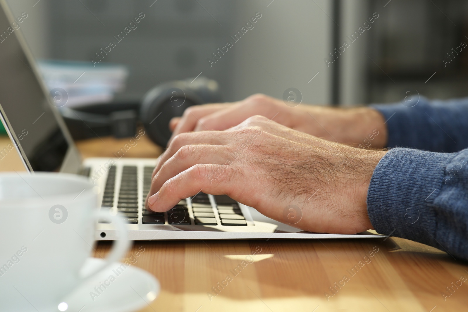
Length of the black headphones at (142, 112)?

20.4 centimetres

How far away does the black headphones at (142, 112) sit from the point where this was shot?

77.1 centimetres

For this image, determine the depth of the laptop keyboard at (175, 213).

46.3 centimetres

